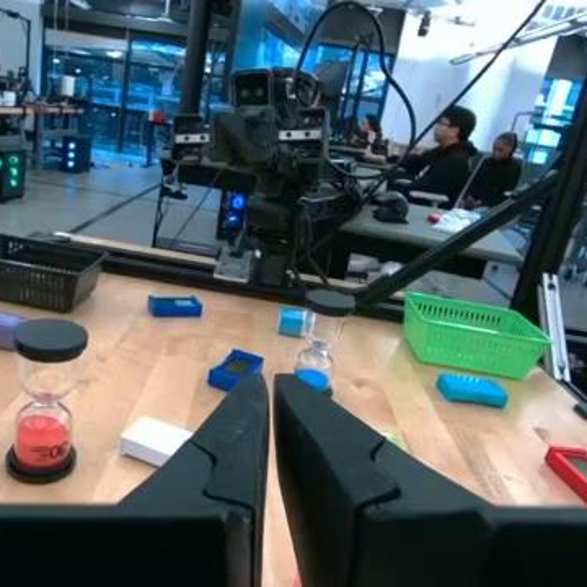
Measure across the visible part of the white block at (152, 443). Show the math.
Real span ≈ 3.1 cm
Edges: (146, 462), (161, 422)
Span in the image = √((161 − 146)² + (462 − 422)²) = 43 px
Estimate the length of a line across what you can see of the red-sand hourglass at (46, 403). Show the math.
Real span ≈ 10.4 cm
Edges: (42, 482), (51, 320)
Span in the image = √((51 − 42)² + (482 − 320)²) = 162 px
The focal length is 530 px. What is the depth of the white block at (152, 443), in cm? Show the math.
Distance from the camera = focal length × real span / span in the image = 530 × 3.1 / 43 = 38.2 cm
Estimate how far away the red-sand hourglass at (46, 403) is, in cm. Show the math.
Distance from the camera = focal length × real span / span in the image = 530 × 10.4 / 162 = 34.0 cm
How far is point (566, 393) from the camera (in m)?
0.597
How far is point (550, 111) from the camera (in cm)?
337.2
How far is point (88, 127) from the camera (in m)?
4.092
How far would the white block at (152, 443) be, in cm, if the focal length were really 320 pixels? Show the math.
Distance from the camera = focal length × real span / span in the image = 320 × 3.1 / 43 = 23.1 cm
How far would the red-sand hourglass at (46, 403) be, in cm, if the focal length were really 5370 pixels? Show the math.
Distance from the camera = focal length × real span / span in the image = 5370 × 10.4 / 162 = 344.7 cm
